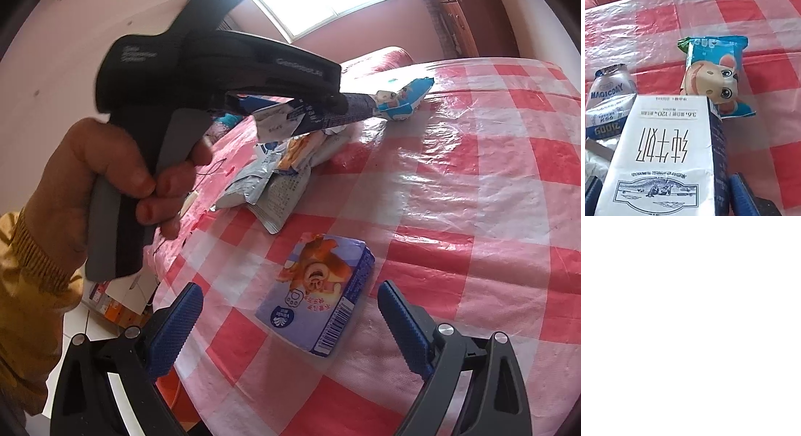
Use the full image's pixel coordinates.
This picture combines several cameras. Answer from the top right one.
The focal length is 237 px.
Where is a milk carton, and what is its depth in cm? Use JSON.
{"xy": [665, 194], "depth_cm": 9.8}
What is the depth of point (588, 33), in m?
0.30
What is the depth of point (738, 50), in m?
0.21
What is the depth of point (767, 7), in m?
0.28
